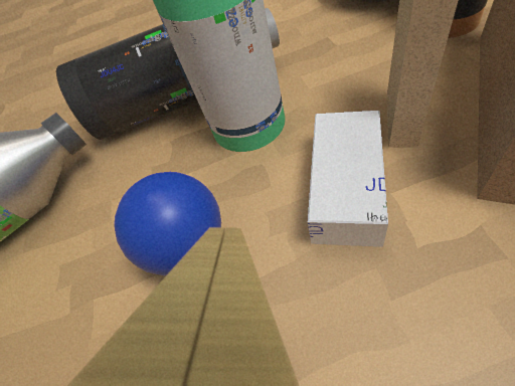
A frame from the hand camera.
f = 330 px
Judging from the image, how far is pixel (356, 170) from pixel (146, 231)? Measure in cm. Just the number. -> 11.3
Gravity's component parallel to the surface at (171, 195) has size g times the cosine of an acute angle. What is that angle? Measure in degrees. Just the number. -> 65
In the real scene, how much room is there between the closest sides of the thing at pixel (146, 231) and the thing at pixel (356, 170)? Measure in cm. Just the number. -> 4.7
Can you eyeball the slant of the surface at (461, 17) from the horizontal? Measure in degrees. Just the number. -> 89
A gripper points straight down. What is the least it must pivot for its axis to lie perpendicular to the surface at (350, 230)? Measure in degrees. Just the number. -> 90
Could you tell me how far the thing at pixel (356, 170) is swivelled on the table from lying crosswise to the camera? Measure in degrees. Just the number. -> 81
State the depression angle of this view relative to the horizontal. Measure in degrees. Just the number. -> 53
